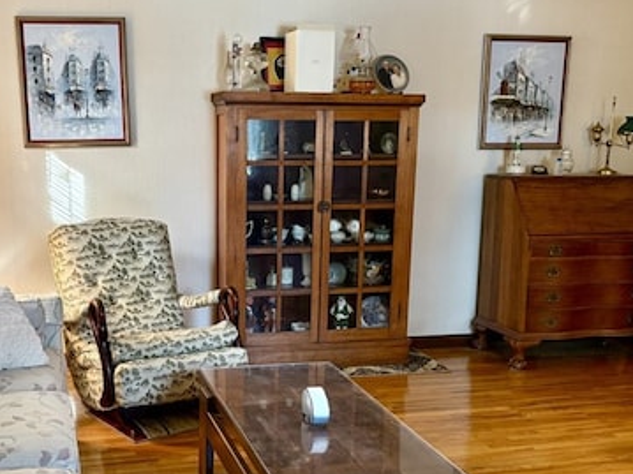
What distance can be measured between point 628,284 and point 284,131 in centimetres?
225

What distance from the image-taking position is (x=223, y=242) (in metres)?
4.39

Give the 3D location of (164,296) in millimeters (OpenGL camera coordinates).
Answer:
(-792, -312, -4062)

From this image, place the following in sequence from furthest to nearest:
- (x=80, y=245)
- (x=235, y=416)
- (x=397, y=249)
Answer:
(x=397, y=249) → (x=80, y=245) → (x=235, y=416)

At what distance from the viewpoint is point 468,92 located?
4.97 m

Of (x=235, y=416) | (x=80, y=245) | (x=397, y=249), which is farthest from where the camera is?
(x=397, y=249)

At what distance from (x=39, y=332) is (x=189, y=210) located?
1.41 m

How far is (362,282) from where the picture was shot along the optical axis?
4636mm

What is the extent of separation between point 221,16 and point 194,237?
4.08ft

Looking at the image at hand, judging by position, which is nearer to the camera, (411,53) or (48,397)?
(48,397)

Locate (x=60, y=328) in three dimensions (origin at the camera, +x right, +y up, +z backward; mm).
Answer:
(-1151, -411, -3460)

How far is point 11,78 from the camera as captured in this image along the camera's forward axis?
13.7ft

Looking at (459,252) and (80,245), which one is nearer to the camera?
(80,245)

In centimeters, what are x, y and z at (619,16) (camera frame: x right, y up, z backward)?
(187, 136, -521)

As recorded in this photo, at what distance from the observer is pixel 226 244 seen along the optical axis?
4.34 m

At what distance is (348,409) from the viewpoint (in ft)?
8.93

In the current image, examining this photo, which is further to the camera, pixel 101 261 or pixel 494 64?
pixel 494 64

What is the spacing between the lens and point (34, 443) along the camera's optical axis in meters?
2.27

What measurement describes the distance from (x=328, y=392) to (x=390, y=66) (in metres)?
2.40

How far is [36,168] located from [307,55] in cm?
160

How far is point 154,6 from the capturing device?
436cm

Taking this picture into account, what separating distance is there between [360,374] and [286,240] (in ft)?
2.84

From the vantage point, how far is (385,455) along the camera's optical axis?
2340mm
